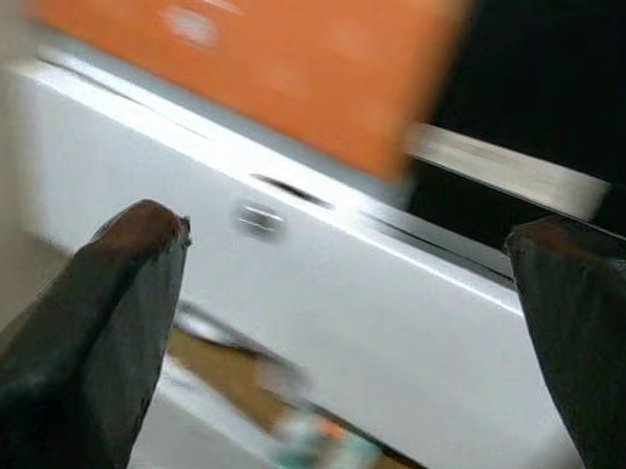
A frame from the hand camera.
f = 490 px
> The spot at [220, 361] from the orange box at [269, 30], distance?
0.268 metres.
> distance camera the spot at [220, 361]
0.402 metres.
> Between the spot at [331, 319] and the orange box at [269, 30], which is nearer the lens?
The orange box at [269, 30].
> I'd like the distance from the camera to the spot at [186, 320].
0.380 metres.
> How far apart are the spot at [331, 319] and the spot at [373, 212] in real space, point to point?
0.075 metres.
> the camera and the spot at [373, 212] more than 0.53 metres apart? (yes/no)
No.
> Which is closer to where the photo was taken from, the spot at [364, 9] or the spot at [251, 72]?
The spot at [364, 9].
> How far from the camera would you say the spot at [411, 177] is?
0.232 metres.
